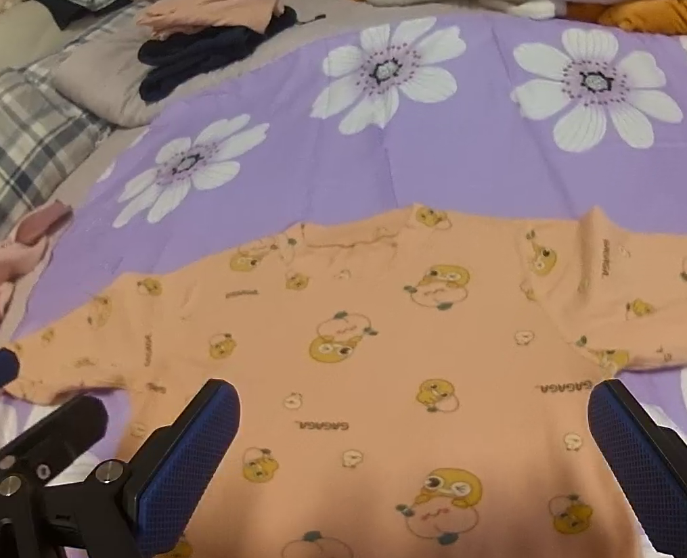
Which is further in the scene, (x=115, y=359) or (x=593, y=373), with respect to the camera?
(x=115, y=359)

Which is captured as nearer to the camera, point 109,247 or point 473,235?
point 473,235

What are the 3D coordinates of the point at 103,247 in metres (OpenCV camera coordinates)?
(-0.325, -0.038, 0.494)

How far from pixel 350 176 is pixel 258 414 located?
271 mm

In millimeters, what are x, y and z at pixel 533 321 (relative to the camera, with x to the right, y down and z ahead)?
(127, 30, 261)

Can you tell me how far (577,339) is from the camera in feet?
0.781

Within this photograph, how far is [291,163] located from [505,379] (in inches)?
14.54

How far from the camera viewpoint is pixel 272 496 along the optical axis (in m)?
0.226

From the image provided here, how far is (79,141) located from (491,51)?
0.842 metres

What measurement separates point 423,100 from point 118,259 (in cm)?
43.1

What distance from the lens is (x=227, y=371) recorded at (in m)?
0.305

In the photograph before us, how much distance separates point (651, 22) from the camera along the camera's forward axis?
0.415 m

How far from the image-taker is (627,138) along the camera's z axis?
0.359 m

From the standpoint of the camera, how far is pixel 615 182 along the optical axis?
1.079 ft

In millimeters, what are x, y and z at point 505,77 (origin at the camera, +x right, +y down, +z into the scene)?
(202, -263, 466)

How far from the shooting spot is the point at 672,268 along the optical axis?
0.825 feet

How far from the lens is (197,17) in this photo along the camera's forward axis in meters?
0.637

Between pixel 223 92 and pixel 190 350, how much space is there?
1.778 ft

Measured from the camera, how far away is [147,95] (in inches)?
29.15

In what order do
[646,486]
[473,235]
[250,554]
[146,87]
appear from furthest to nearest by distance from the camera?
[146,87] > [473,235] > [250,554] > [646,486]

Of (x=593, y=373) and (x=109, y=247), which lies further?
(x=109, y=247)

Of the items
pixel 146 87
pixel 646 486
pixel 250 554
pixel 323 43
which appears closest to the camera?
pixel 646 486

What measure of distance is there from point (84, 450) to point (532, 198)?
37.4cm
